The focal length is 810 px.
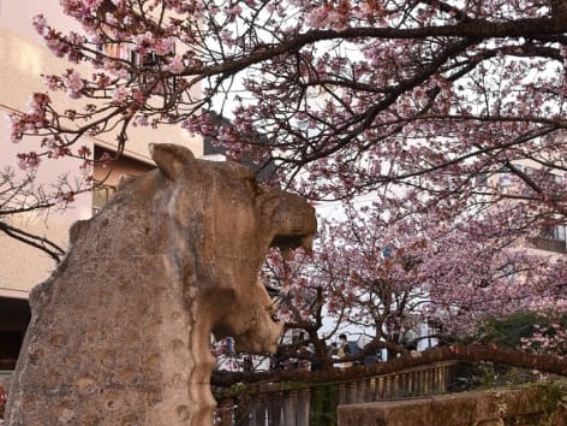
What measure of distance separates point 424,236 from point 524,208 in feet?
9.47

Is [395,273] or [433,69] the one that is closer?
[433,69]

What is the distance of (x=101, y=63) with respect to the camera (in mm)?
5195

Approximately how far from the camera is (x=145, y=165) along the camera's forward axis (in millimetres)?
19491

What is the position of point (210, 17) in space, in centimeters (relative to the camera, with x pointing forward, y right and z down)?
(622, -56, -150)

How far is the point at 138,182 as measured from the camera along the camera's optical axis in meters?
3.21

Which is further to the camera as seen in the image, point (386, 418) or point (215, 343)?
point (215, 343)

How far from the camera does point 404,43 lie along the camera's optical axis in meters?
7.66

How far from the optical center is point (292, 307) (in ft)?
27.2

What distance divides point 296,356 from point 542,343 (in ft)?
30.1

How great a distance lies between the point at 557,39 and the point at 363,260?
7164 millimetres

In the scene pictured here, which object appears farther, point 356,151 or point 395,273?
point 395,273

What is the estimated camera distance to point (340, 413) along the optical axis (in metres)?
4.54

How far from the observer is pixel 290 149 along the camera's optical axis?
259 inches

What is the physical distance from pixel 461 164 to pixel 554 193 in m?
1.27

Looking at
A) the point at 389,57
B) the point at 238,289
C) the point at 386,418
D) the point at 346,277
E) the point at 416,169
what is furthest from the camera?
the point at 346,277

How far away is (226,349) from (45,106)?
5054 millimetres

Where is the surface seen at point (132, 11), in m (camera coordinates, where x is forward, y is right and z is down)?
(5.29, -0.98, -1.31)

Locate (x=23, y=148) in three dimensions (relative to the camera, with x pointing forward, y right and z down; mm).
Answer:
(15575, -4920, -1218)

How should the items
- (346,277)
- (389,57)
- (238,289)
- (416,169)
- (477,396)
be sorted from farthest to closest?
(346,277) → (416,169) → (389,57) → (477,396) → (238,289)

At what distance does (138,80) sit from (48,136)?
681mm

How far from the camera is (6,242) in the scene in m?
15.5

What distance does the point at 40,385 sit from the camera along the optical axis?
2.95 metres
